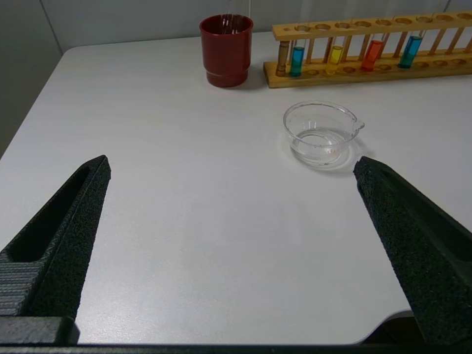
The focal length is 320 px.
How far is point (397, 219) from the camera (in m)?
0.096
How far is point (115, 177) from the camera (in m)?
0.391
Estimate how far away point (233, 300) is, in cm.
27.6
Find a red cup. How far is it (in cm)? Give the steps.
Pixel: (226, 48)
Opposite edges: (202, 50), (250, 50)
Apparent size = 250 - 202 = 48 px
Physical size ≈ 7.3 cm
Distance = focal length · physical size / apparent size = 320 · 7.3 / 48 = 48.7 cm
